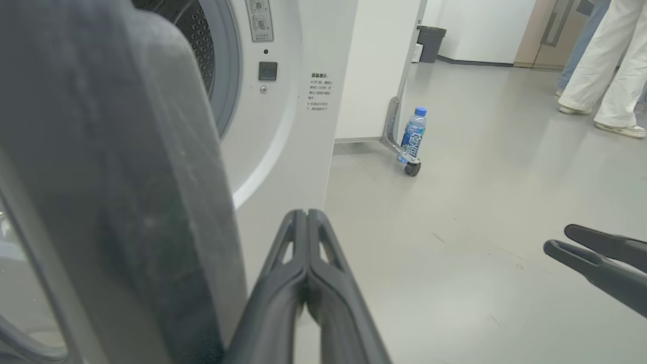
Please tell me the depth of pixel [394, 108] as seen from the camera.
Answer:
Somewhere near 1.279 meters.
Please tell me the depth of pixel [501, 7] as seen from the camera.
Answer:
Somewhere near 3.110 meters.
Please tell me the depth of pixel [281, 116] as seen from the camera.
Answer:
Somewhere near 0.418 meters.
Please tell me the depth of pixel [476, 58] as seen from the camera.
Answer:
Somewhere near 3.318 meters.
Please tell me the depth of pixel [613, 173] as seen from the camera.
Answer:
Somewhere near 1.523 meters.
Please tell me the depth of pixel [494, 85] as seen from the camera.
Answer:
Somewhere near 2.678 meters.
